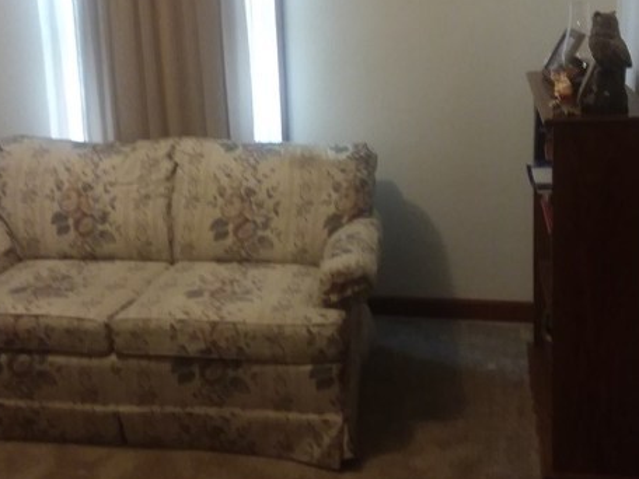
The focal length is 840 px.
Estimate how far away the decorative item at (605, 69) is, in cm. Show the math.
Endpoints: (612, 11), (602, 114)
Actual size ≈ 25.3 cm
Apparent size = sqrt((612 - 602)^2 + (114 - 11)^2) = 103 px
Depth = focal length * actual size / apparent size = 840 * 25.3 / 103 = 206.3 cm
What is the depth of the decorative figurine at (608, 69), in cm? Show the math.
Endpoints: (612, 11), (602, 114)
Actual size ≈ 25.3 cm
Apparent size = sqrt((612 - 602)^2 + (114 - 11)^2) = 103 px
Depth = focal length * actual size / apparent size = 840 * 25.3 / 103 = 206.3 cm
